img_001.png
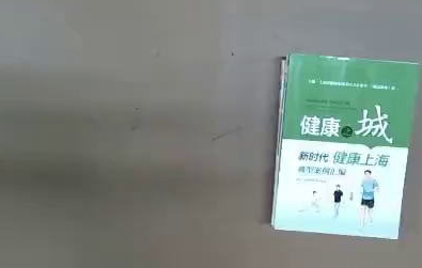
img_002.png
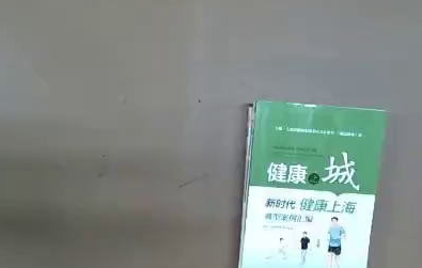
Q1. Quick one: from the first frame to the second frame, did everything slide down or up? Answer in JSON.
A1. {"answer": "down"}

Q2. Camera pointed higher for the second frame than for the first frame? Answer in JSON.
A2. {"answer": "yes"}

